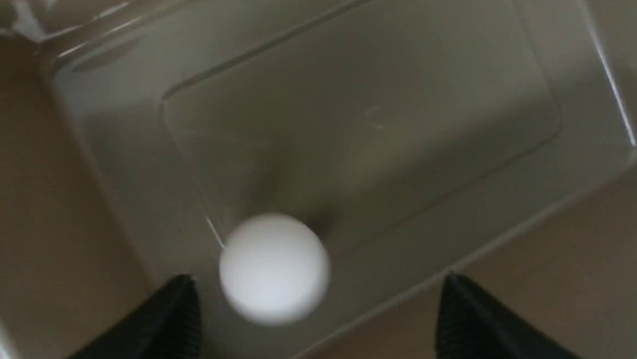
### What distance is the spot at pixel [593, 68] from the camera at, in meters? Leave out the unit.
0.259

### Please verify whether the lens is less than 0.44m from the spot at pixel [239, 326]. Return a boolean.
true

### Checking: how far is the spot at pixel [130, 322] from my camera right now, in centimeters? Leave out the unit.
9.0

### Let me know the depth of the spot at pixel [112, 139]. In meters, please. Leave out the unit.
0.208

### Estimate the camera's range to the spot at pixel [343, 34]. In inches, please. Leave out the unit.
9.0

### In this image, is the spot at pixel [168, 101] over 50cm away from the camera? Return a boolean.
false

